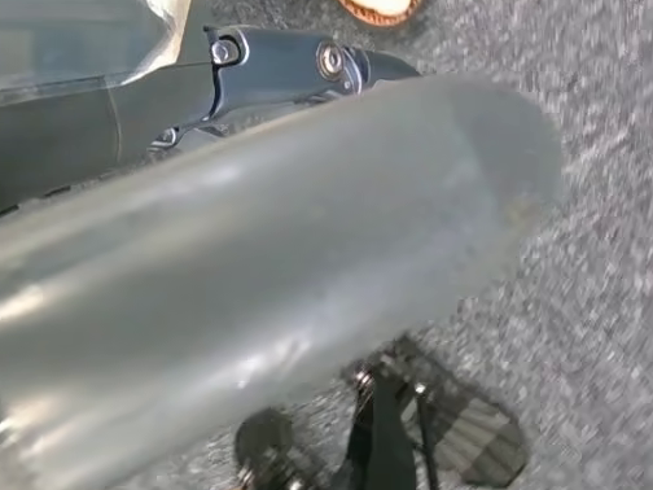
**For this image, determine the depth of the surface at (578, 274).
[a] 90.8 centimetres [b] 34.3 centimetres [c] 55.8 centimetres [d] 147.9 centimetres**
c

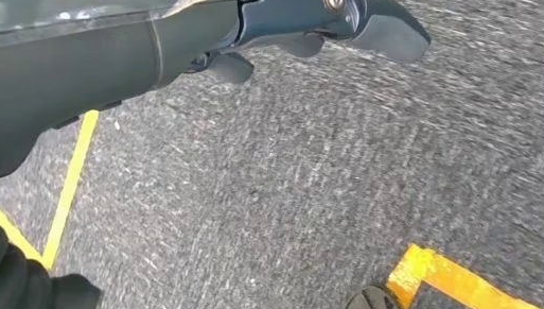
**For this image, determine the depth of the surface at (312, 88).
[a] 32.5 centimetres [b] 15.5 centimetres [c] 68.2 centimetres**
c

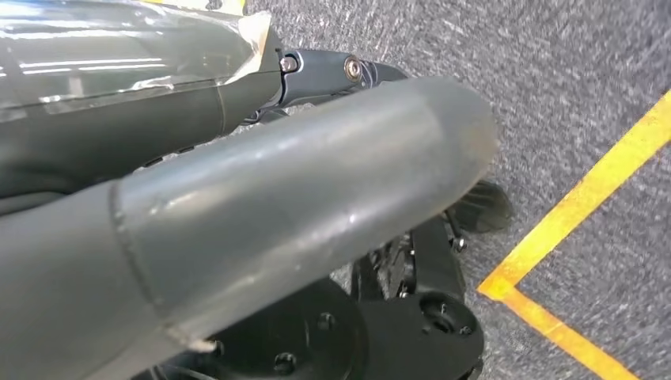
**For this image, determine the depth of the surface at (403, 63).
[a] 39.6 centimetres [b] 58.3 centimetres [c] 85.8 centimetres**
b

